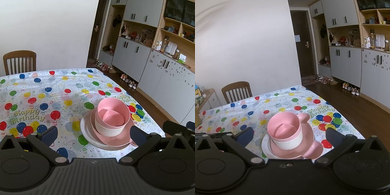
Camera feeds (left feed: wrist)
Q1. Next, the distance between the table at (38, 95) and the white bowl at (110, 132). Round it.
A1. approx. 15 in

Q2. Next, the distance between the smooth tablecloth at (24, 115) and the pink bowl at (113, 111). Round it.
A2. approx. 14 in

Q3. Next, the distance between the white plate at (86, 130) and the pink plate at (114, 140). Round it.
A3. approx. 4 in

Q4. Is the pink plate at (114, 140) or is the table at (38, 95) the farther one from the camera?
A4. the table

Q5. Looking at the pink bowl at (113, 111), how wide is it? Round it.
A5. approx. 4 in

